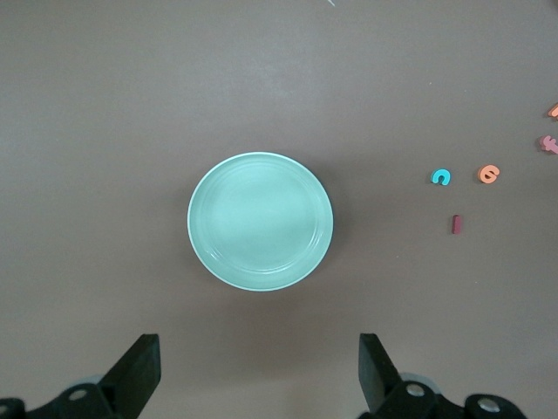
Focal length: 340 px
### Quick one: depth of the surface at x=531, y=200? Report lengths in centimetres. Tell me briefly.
The range from the camera to the surface at x=531, y=200 is 48.5 centimetres.

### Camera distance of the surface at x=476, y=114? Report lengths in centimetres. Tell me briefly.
The depth of the surface at x=476, y=114 is 45.2 centimetres.

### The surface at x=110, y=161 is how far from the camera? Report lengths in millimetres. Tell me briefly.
Looking through the camera, the surface at x=110, y=161 is about 456 millimetres away.

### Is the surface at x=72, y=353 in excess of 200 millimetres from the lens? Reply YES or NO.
YES.

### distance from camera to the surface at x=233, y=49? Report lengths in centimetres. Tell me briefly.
Measured from the camera, the surface at x=233, y=49 is 42.3 centimetres away.

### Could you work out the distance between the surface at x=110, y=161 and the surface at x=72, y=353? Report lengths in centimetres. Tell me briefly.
The surface at x=110, y=161 and the surface at x=72, y=353 are 31.9 centimetres apart.

